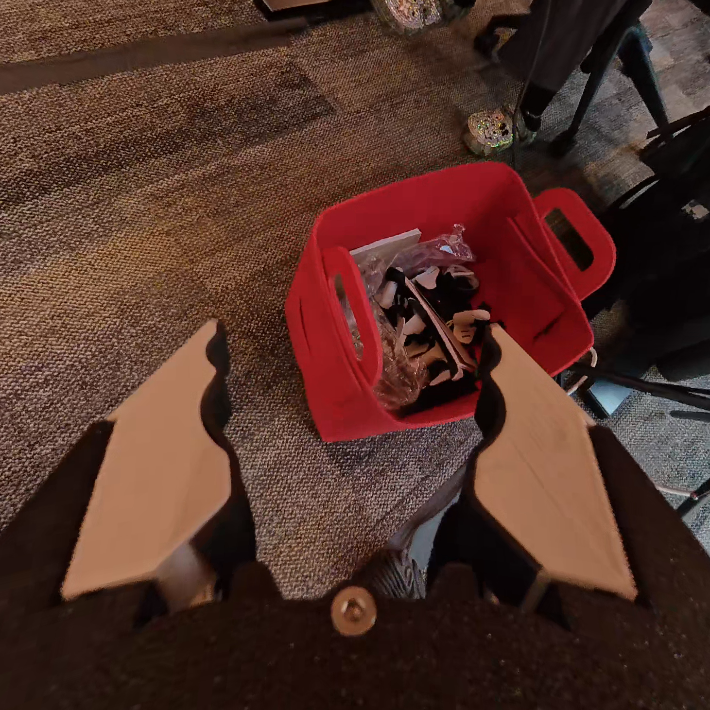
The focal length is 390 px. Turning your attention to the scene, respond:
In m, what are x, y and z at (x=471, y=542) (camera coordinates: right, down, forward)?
(0.022, 0.036, 0.073)

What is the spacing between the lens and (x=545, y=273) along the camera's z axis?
0.657 m

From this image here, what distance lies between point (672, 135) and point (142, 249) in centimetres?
128.8

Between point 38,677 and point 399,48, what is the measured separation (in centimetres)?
136.2

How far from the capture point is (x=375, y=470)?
0.705 meters

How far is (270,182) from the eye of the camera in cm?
83.5

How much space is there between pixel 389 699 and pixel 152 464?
0.058 meters

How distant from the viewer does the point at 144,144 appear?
2.560ft

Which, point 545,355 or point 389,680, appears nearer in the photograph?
point 389,680

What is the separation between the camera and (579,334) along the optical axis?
0.609 metres

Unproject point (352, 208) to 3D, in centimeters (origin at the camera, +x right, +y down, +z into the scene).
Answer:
(-0.1, -20.8, 56.0)

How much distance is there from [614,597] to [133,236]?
0.829m

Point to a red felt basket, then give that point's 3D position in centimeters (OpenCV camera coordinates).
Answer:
(530, 259), at (31.1, -16.7, 68.6)

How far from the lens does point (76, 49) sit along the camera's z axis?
803mm

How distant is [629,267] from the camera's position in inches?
35.00

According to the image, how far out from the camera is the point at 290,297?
0.660 meters

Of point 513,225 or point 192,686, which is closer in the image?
point 192,686
